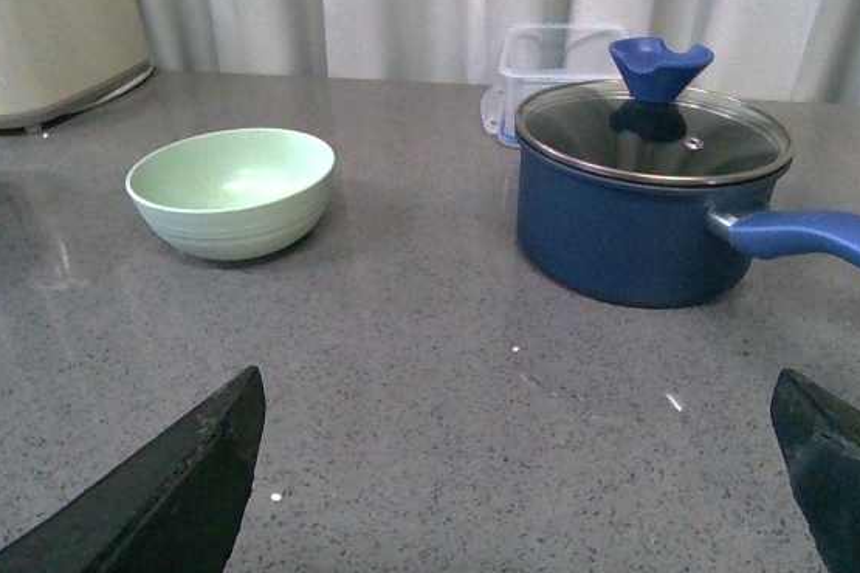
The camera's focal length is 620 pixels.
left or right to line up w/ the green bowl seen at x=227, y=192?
left
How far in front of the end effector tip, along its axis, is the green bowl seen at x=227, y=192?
around 35.4cm
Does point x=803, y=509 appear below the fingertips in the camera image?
yes
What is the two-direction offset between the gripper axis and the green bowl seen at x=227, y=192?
18.6cm to the left, then 13.2cm down
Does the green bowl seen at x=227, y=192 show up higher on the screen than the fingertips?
yes
